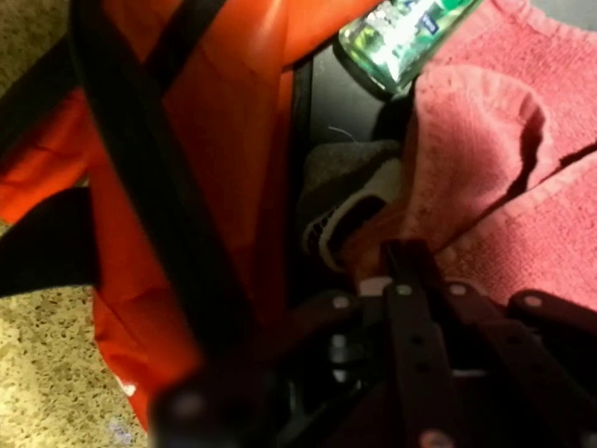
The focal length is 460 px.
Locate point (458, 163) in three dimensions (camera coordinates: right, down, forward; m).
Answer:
(0.065, -0.024, 0.180)

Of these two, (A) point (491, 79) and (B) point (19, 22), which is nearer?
(A) point (491, 79)

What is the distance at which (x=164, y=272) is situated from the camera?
0.464 feet

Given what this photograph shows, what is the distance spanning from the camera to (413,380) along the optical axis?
0.275ft

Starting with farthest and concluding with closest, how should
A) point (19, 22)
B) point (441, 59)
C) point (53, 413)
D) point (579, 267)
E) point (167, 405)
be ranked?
1. point (53, 413)
2. point (19, 22)
3. point (441, 59)
4. point (579, 267)
5. point (167, 405)

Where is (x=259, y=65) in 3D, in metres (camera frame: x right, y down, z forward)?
(-0.016, -0.064, 0.186)

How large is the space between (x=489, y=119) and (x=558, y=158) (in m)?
0.042

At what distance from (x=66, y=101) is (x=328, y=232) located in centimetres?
13.5

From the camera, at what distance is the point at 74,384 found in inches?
10.49

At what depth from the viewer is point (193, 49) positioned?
0.597ft

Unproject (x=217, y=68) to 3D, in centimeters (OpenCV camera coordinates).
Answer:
(-3.2, -6.2, 18.4)

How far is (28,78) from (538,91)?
0.222m

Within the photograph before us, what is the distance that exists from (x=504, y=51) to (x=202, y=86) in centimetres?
13.3

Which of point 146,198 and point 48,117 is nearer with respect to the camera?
point 146,198

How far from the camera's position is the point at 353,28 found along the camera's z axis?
199mm

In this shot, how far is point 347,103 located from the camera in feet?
0.737

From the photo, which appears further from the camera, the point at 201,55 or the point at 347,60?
the point at 347,60

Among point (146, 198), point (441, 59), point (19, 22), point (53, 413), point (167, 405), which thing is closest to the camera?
point (167, 405)

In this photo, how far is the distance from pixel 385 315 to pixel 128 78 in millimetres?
107

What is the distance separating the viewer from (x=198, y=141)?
0.188 m

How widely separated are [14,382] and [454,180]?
0.262 metres

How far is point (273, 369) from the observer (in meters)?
0.096

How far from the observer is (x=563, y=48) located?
0.191 m
